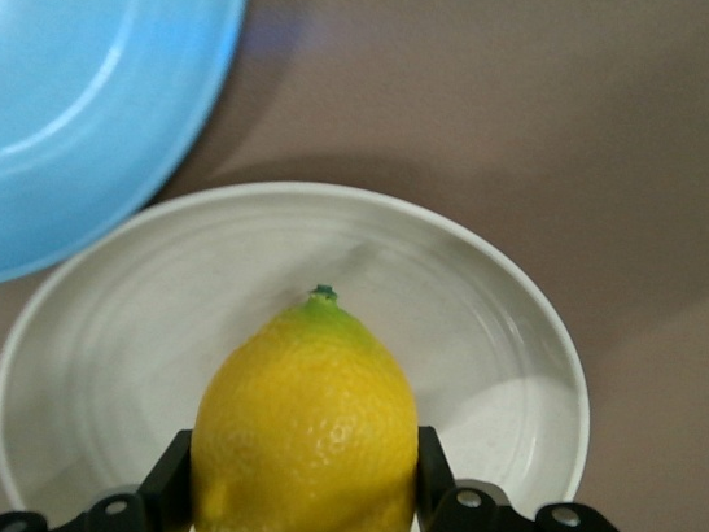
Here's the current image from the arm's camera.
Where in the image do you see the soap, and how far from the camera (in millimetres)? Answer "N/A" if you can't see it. N/A
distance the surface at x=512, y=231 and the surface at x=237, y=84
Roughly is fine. 98 millimeters.
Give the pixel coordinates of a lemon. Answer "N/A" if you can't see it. x=305, y=430
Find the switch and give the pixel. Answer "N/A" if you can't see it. N/A
